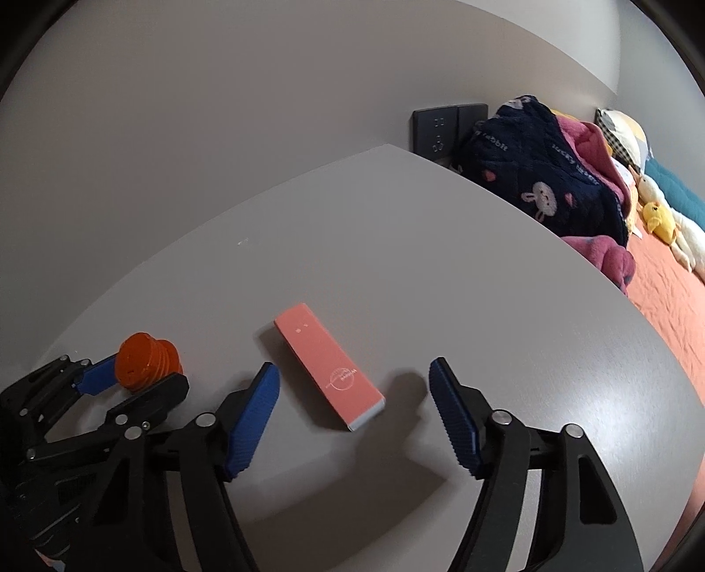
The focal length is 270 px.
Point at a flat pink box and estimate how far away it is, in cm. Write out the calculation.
Location: (325, 370)
Endpoints: (311, 377), (344, 351)
Span in the image = √((344 - 311)² + (377 - 351)²) = 42 px
True span ≈ 1.9 cm
Depth = focal length × true span / span in the image = 270 × 1.9 / 42 = 12.2 cm
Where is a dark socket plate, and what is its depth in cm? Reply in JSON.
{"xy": [449, 127], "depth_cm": 32.1}
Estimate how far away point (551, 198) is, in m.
0.259
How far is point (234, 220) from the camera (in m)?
0.232
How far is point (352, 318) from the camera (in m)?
0.154
